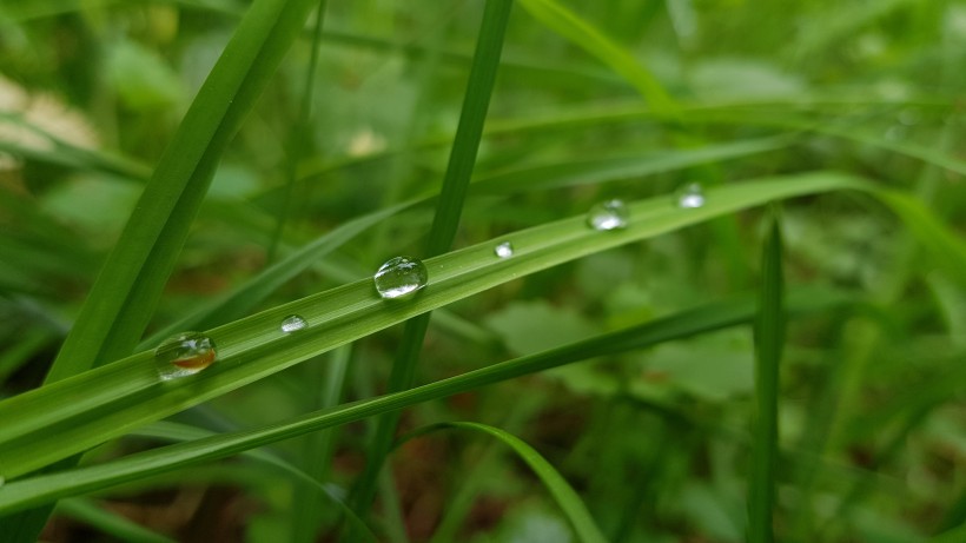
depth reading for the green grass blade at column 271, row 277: 2.8 inches
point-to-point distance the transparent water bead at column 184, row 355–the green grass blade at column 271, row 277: 0.5 inches
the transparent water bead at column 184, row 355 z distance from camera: 2.3 inches
